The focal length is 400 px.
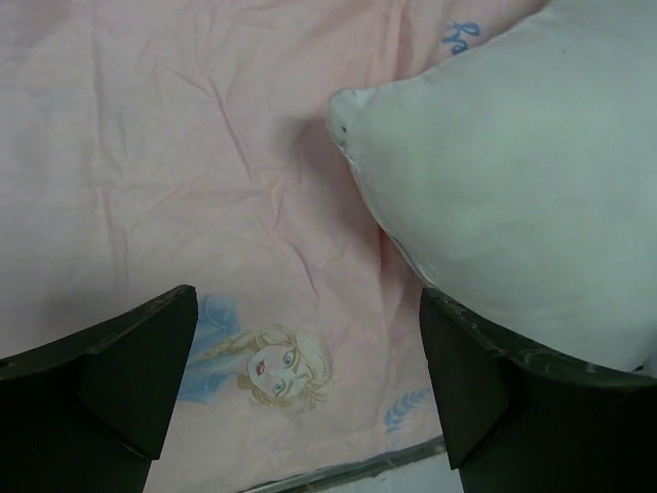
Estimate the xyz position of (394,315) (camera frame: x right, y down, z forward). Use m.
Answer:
(0.071, 0.063, 0.387)

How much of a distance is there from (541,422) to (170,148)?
262 millimetres

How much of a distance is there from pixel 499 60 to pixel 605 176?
0.10m

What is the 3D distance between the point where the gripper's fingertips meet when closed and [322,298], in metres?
0.20

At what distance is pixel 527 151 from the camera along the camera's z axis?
0.23 metres

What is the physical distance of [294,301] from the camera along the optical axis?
1.089 feet

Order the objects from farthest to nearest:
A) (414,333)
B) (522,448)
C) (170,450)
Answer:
1. (414,333)
2. (170,450)
3. (522,448)

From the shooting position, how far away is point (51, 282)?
25.0cm

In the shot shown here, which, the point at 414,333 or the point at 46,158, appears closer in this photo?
the point at 46,158

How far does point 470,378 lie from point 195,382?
0.26 meters

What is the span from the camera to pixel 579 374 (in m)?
0.07

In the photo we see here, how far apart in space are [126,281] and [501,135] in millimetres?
255

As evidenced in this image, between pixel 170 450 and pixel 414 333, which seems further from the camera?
pixel 414 333

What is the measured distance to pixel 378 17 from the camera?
1.042ft

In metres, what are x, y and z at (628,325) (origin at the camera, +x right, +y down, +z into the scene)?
(0.204, 0.050, 0.265)

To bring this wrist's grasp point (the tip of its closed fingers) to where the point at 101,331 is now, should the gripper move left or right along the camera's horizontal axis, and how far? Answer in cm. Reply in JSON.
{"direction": "left", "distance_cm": 4.9}

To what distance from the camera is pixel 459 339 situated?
0.345 ft

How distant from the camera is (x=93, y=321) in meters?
0.27

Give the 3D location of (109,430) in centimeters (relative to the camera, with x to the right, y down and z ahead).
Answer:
(-4.8, 4.1, 9.1)

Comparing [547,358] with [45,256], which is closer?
[547,358]

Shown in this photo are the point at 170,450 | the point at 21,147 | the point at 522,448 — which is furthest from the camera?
the point at 170,450

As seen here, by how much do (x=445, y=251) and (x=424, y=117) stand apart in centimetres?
8.6

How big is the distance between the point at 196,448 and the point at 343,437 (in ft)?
0.47

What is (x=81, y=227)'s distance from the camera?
0.829 feet

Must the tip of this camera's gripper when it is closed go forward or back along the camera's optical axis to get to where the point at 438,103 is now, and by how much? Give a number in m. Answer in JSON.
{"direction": "forward", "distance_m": 0.090}

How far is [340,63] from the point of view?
1.017 ft

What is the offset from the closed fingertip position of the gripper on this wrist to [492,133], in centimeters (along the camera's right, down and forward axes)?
(10.5, -8.5, 8.4)
